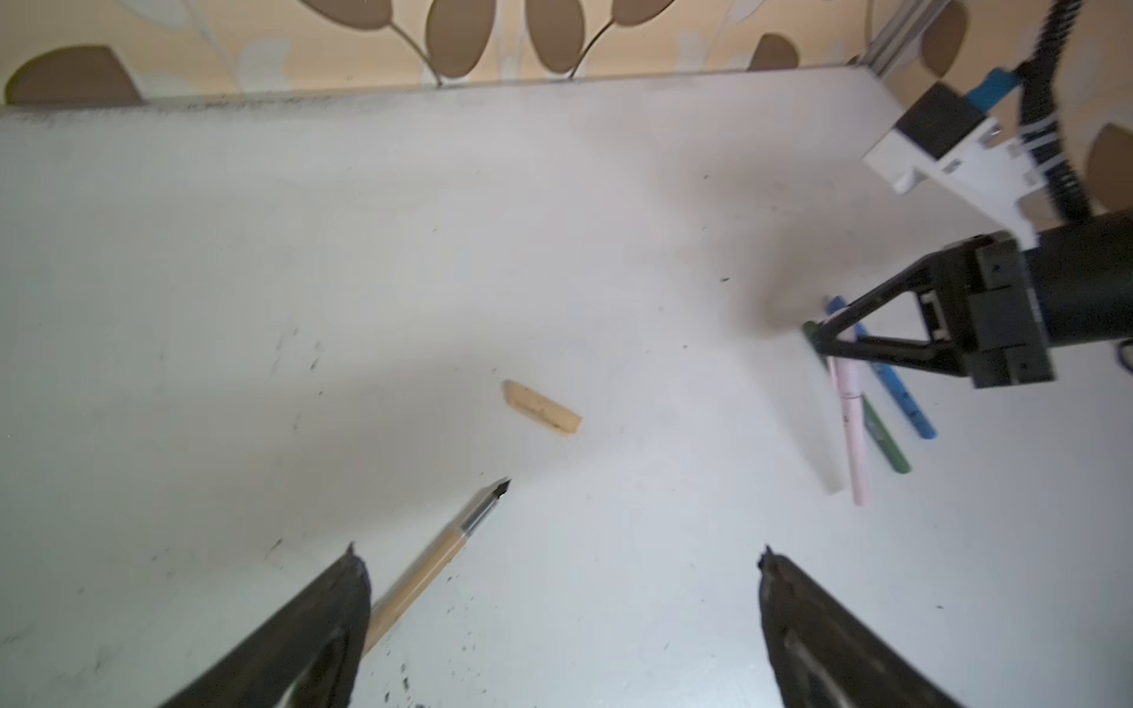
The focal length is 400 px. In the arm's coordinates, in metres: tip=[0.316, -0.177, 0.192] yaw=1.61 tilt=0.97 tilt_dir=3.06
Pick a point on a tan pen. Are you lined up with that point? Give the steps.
Tan pen: at (387, 610)
Where the gripper would land, going straight down: (510, 583)
Gap right in the picture ~ -0.071 m
Gap up in the picture ~ -0.012 m
Picture right, in the arm's axes = (cos(yaw), sin(yaw)) = (cos(1.61), sin(1.61)) = (-0.039, 0.999)
Picture up, in the arm's axes = (-sin(yaw), cos(yaw)) = (-0.999, -0.039)
Move = gap right * picture right + gap up * picture up = -0.071 * (-0.039, 0.999) + (-0.012) * (-0.999, -0.039) = (0.015, -0.070) m
Goal = tip + move = (0.316, -0.177) + (0.015, -0.070) = (0.331, -0.247) m
Length of the move = sqrt(0.015**2 + (-0.070)**2) = 0.072 m
Lined up (within 0.02 m)? 0.072 >= 0.02, so no
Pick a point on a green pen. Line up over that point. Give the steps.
Green pen: at (875, 426)
Where the gripper would land, going straight down: (510, 583)
Gap right in the picture ~ 0.299 m
Gap up in the picture ~ 0.107 m
Picture right, in the arm's axes = (cos(yaw), sin(yaw)) = (cos(1.61), sin(1.61)) = (-0.039, 0.999)
Picture up, in the arm's axes = (-sin(yaw), cos(yaw)) = (-0.999, -0.039)
Move = gap right * picture right + gap up * picture up = 0.299 * (-0.039, 0.999) + 0.107 * (-0.999, -0.039) = (-0.119, 0.295) m
Goal = tip + move = (0.316, -0.177) + (-0.119, 0.295) = (0.197, 0.118) m
Length of the move = sqrt((-0.119)**2 + 0.295**2) = 0.318 m
Lined up to begin with (within 0.02 m)? 0.318 >= 0.02, so no
